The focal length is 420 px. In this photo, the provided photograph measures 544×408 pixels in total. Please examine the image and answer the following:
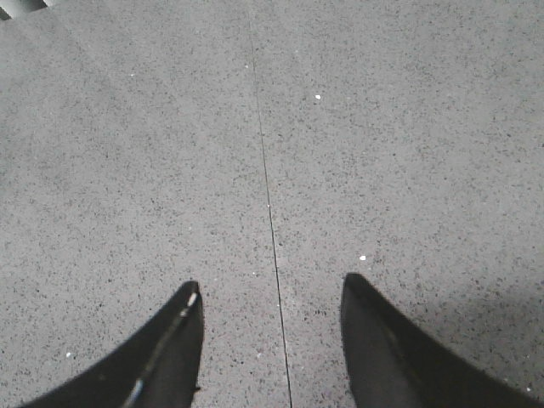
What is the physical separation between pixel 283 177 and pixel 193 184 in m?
0.093

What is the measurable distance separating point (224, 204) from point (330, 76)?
6.99 inches

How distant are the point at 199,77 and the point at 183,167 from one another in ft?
0.401

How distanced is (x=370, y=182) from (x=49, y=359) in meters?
0.323

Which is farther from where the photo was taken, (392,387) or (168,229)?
(168,229)

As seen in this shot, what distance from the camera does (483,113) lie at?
37.9 cm

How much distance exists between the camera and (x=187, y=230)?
15.66 inches

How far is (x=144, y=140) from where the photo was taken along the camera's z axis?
1.528ft

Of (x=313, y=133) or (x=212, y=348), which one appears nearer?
(x=212, y=348)

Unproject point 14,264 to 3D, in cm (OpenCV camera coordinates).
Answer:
(-25.9, 7.2, 43.0)

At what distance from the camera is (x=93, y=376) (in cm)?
7.0

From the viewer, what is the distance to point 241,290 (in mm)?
357

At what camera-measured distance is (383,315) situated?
0.089 m

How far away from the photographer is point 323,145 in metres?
0.405

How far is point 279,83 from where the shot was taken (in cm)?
45.7

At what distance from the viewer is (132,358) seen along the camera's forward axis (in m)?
0.076

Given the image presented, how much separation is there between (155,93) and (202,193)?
0.161 m

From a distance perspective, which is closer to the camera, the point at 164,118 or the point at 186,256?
the point at 186,256

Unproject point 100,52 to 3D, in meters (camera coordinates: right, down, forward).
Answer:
(-0.223, -0.188, 0.560)

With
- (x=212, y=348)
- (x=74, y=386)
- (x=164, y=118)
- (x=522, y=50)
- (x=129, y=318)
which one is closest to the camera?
(x=74, y=386)

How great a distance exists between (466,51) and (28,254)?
484 millimetres

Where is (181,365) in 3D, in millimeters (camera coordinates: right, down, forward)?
(-18, 36, 88)

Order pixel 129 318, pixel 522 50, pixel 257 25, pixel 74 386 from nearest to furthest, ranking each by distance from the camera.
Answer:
pixel 74 386, pixel 129 318, pixel 522 50, pixel 257 25
